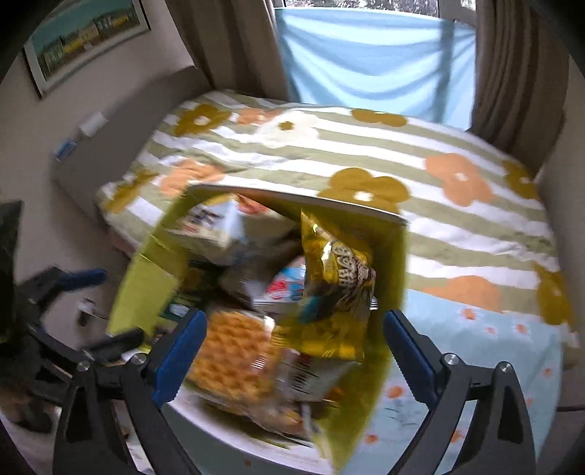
The estimated depth of the spot at (345, 331) from the camera is 6.2 inches.
As far as I can tell, the spot at (103, 291) is 35.1 inches from the camera.
Measured point to point, the spot at (345, 366) and the spot at (187, 154) are 38.3 inches apart.
Between the spot at (257, 69) and the spot at (259, 173), the more distant from the lens is the spot at (257, 69).
